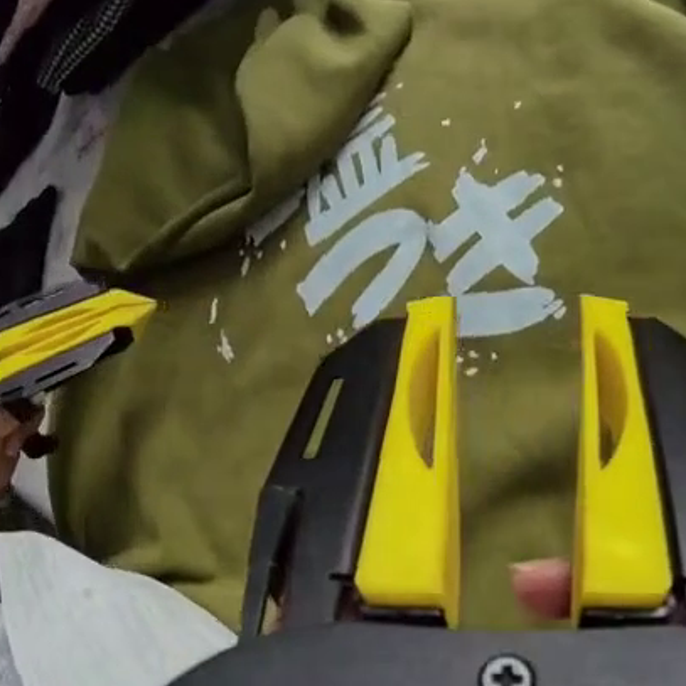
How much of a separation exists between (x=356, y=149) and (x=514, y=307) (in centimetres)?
21.0

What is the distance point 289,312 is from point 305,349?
0.128ft

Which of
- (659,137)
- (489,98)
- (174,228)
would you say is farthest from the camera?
(174,228)

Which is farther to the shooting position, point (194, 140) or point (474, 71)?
point (194, 140)

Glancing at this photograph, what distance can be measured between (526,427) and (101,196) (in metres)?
0.534

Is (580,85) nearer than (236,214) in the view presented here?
Yes

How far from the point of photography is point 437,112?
365mm

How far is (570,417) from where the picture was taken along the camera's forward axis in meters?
0.266

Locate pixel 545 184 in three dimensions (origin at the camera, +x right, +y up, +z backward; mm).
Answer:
(139, 113, -300)

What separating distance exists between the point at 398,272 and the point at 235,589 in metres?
0.303

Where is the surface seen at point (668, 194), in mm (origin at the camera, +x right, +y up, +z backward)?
(205, 97, -245)

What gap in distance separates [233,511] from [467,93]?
0.407m

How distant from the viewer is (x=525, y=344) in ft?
0.960

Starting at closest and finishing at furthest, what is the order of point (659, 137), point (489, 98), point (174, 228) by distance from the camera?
point (659, 137)
point (489, 98)
point (174, 228)

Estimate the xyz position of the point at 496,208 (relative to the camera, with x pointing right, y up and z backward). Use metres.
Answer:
(0.108, 0.098, -0.320)

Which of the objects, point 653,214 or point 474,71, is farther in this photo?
point 474,71

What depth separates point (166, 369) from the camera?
0.488 meters

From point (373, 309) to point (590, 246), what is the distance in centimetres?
16.8

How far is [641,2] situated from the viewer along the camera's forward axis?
0.839 ft

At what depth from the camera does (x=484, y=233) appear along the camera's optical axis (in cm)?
32.2

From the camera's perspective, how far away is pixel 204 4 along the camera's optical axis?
0.672 meters

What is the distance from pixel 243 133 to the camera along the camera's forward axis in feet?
1.534

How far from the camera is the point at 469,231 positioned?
1.078 feet
